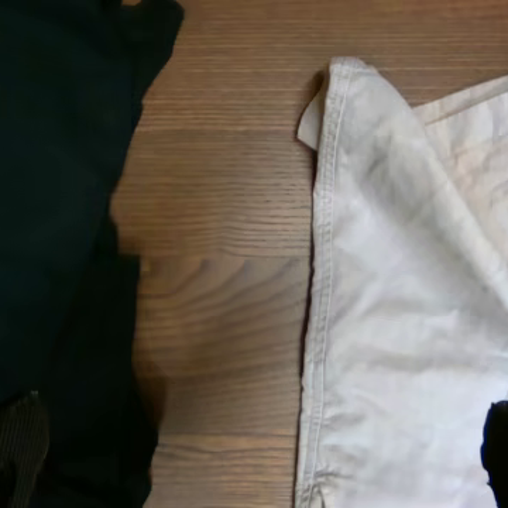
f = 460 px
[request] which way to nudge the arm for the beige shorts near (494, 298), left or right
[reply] Right.
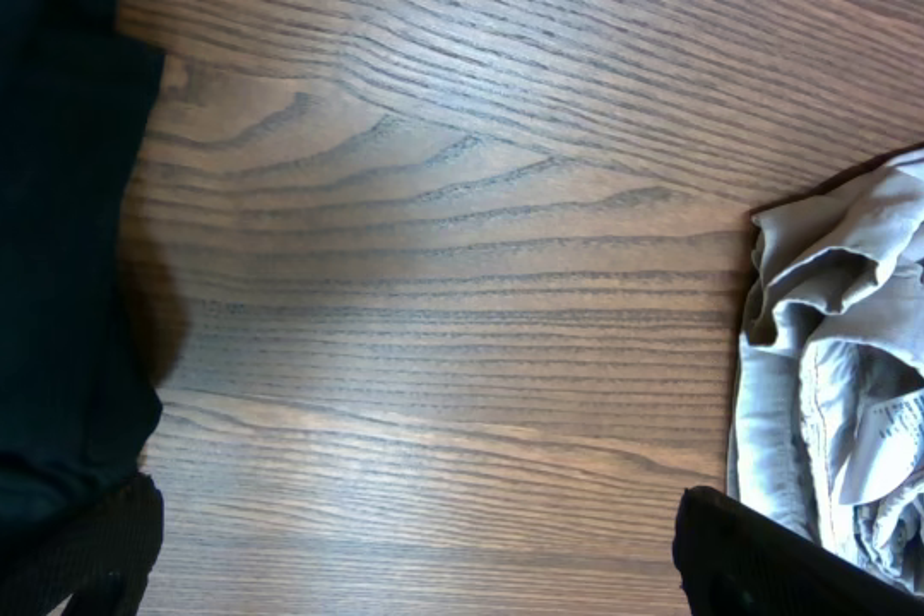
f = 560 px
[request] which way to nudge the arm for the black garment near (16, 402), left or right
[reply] Left.
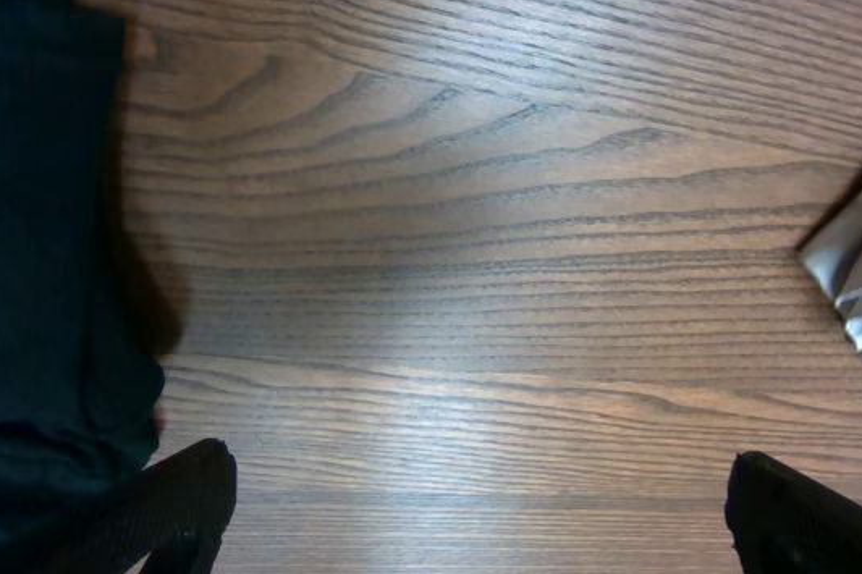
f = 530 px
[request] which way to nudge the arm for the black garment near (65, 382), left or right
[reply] Left.
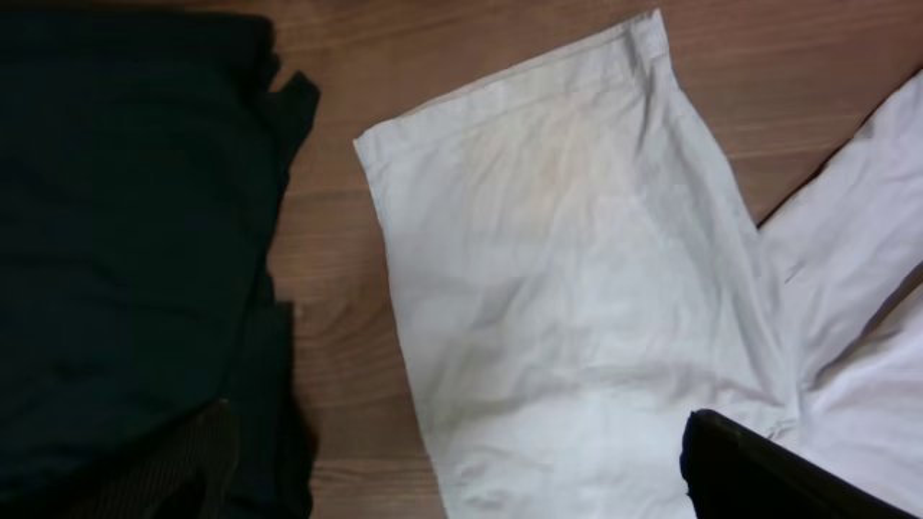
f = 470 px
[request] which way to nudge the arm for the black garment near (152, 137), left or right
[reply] Left.
